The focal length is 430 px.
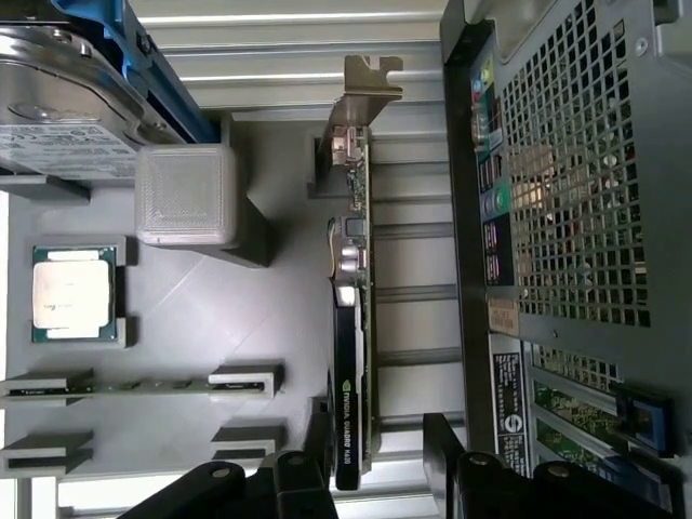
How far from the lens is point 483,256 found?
0.246 m

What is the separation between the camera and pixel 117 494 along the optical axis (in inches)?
9.98

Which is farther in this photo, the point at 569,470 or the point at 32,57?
the point at 32,57

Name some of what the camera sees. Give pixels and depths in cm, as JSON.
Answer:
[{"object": "gpu", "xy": [348, 358], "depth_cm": 17.7}, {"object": "grey parts tray", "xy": [282, 324], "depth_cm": 25.6}, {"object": "processor chip", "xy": [71, 294], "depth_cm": 23.8}, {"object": "hard drive", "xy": [65, 97], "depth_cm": 13.8}]

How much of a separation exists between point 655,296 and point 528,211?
0.278 ft

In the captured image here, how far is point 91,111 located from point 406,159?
0.580 feet

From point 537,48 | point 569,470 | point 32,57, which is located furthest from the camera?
point 537,48

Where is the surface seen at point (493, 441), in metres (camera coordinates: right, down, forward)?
(0.085, 0.101, 0.241)

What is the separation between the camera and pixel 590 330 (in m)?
0.147

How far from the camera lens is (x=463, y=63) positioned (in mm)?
250

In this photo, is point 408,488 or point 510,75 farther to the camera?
point 408,488

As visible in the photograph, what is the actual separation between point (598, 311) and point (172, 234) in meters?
0.138

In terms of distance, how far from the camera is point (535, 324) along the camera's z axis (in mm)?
188

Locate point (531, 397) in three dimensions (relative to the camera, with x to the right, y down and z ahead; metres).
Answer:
(0.105, 0.075, 0.237)

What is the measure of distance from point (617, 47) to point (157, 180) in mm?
142

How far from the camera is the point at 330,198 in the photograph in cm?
26.1

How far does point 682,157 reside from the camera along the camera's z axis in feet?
0.348

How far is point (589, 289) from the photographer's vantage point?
0.483 ft
